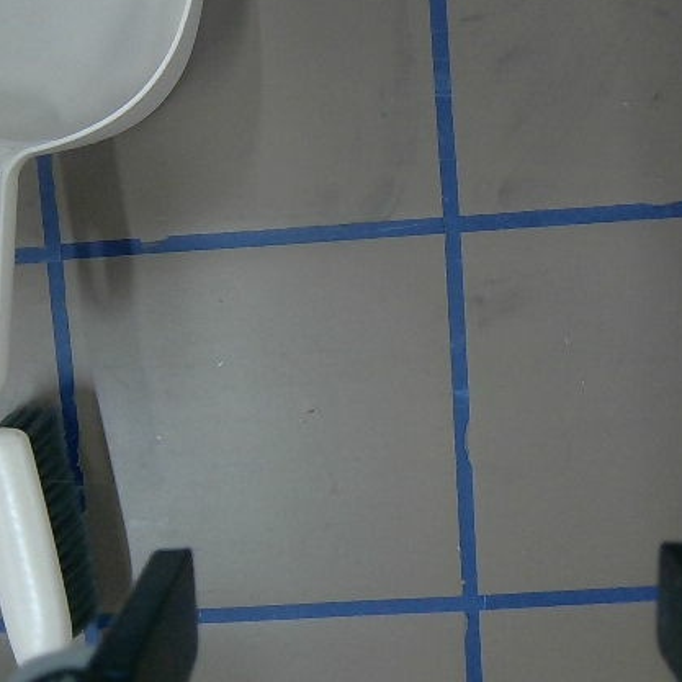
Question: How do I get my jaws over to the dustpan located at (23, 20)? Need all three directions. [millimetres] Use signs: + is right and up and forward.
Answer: [-218, 191, 308]

